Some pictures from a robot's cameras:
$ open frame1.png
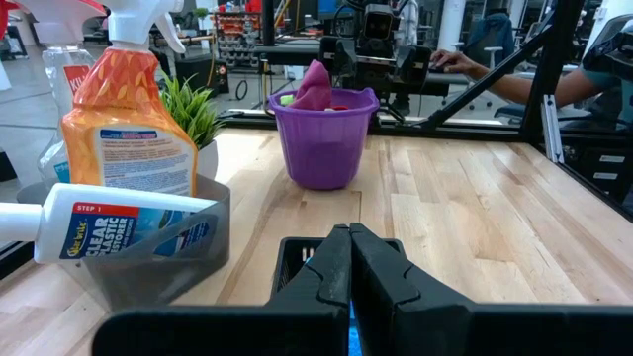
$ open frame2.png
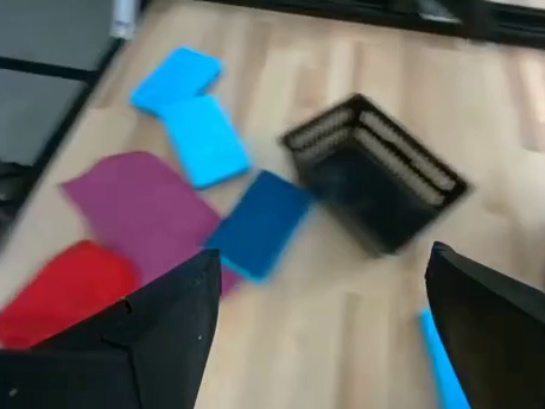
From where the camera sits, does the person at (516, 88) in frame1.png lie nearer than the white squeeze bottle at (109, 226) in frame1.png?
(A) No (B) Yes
A
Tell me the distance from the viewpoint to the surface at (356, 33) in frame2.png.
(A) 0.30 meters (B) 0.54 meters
B
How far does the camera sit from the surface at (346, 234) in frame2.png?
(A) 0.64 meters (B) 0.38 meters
B
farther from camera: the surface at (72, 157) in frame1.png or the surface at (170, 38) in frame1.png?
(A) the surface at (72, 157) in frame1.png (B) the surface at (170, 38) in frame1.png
B
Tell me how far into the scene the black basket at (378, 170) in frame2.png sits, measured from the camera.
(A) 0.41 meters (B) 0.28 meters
A
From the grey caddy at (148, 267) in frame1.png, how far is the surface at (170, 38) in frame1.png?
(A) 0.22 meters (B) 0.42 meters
A
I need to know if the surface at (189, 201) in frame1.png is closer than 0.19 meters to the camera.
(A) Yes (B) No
B
